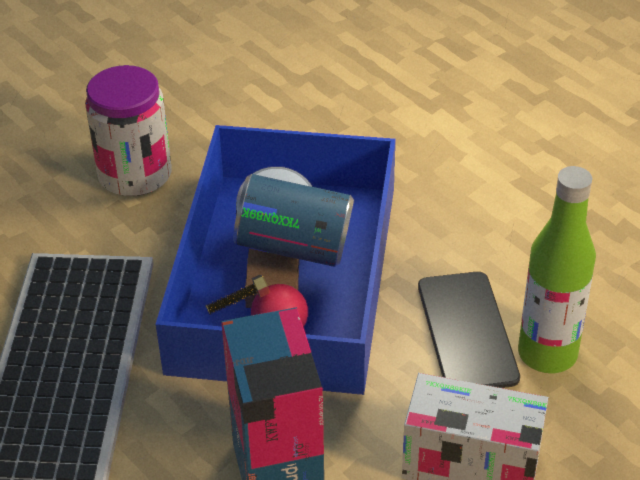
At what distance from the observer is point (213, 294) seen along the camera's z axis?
1408 millimetres

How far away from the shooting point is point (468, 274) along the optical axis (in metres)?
1.416

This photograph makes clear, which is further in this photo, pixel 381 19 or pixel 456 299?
pixel 381 19

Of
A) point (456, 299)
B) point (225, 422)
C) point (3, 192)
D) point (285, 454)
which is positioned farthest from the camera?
point (3, 192)

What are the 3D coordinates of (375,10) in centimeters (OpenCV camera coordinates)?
(7.3, -30.2, 177.8)

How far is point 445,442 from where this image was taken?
1187mm

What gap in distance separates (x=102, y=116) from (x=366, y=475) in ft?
1.609

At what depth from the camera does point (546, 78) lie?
166.8 cm

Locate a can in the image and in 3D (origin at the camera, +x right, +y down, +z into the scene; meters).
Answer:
(292, 220), at (-0.027, -0.019, 1.323)

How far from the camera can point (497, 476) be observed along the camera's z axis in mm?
1201

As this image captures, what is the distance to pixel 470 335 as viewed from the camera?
1.355m

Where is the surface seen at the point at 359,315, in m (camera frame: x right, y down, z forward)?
(0.041, 0.077, 1.384)

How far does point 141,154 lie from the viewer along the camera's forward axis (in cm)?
147.8

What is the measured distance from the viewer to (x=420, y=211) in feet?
4.917

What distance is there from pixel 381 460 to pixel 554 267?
0.787 ft

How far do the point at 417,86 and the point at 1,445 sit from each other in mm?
693

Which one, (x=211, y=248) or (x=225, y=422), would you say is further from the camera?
(x=211, y=248)

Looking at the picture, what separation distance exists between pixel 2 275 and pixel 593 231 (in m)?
0.639

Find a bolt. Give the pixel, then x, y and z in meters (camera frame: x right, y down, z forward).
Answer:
(242, 294), at (-0.076, 0.053, 1.321)
